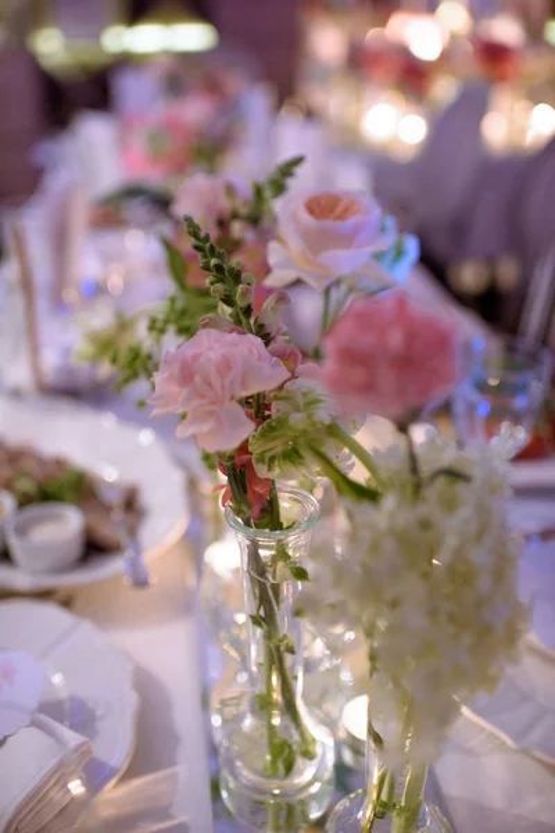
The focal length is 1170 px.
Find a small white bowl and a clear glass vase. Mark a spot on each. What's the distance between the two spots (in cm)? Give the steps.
Small white bowl: pixel (46, 536), depth ≈ 90.9 cm
Clear glass vase: pixel (275, 701), depth ≈ 67.6 cm
Offset across the image ≈ 19.3 cm
Depth offset = 90.9 − 67.6 = 23.3 cm
Straight-line distance = √(offset across the image² + depth offset²) = √(19.3² + 23.3²) = 30.3 cm
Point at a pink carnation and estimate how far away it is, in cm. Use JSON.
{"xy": [215, 386], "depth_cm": 54.5}
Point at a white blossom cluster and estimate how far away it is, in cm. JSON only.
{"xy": [426, 585], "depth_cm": 52.1}
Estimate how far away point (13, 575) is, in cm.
87.8
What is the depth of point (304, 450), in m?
0.562
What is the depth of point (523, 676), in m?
0.784
